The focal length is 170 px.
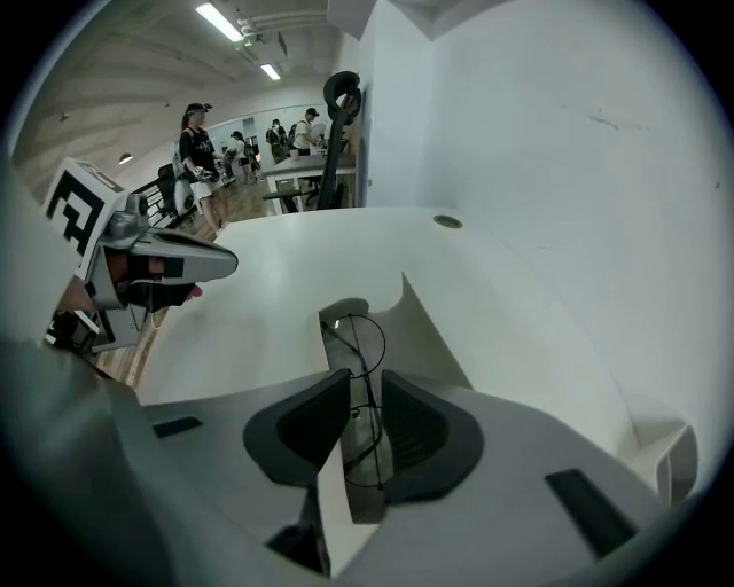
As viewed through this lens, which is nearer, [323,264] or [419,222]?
[323,264]

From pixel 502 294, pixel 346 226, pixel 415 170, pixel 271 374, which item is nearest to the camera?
pixel 271 374

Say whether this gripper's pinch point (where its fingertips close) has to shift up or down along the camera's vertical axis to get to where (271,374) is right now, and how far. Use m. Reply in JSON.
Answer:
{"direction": "down", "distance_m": 0.022}

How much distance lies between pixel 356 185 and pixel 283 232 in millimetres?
755

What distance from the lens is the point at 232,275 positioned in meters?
0.214

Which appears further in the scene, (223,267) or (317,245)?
(317,245)

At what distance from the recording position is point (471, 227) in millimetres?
354

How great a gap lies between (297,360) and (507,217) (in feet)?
1.439

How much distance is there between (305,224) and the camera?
32.5 centimetres

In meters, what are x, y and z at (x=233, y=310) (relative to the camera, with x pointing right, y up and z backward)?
(-0.163, -0.023, -0.175)

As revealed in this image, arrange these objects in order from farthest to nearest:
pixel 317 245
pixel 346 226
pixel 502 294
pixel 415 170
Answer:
pixel 415 170 > pixel 346 226 > pixel 317 245 > pixel 502 294

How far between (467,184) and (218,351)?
0.584 metres

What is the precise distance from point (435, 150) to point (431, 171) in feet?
0.232

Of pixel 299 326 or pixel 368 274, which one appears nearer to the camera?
pixel 299 326

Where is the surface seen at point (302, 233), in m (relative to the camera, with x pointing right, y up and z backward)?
(-0.124, 0.106, -0.298)

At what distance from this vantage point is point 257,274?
21.8 centimetres

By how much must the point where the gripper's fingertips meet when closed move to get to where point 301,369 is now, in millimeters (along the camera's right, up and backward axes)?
(-53, -17, -32)

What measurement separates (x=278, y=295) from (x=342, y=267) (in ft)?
0.298

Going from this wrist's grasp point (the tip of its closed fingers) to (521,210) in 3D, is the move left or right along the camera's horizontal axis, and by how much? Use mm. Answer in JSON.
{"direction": "right", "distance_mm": 300}

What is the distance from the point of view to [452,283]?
0.220 meters

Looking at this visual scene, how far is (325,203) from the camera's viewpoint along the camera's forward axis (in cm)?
59.2

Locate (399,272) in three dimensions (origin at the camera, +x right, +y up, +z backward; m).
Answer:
(0.041, 0.025, -0.232)

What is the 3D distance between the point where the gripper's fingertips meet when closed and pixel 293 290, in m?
0.139

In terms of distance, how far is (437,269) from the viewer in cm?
23.9

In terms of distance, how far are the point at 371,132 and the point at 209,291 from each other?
663 millimetres

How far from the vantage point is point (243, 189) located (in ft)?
10.747

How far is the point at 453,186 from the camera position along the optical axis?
1.406ft
